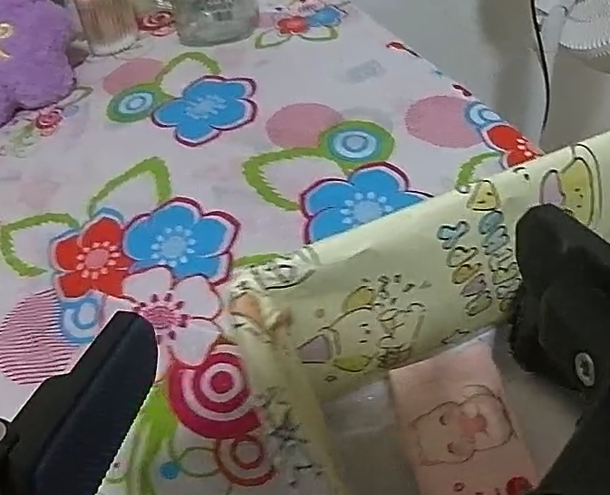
A string stretched from the spot at column 28, row 274 to the spot at column 314, row 473 would measure 0.261 metres.
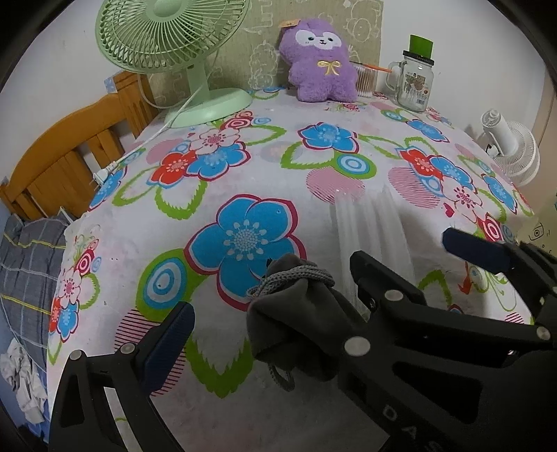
A string stretched from the spot at column 267, row 236 to the spot at column 236, row 421 would measure 0.123 metres.
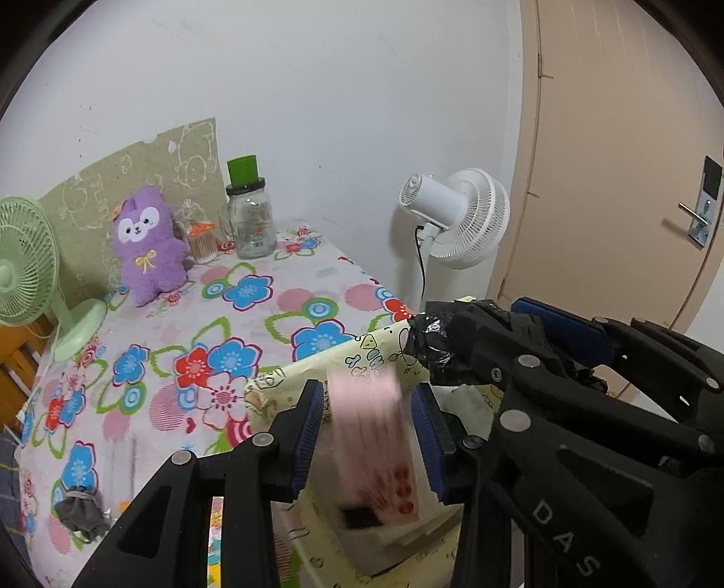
A string stretched from the spot at column 408, row 300 to the spot at column 196, row 446 would measure 0.919 metres.
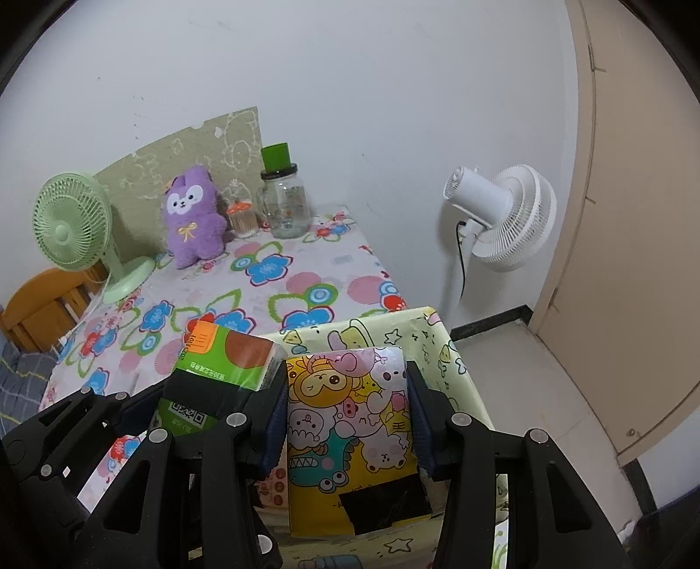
A string stretched from the spot at column 209, row 381 to the spot at column 517, row 159 would measure 0.932 metres.
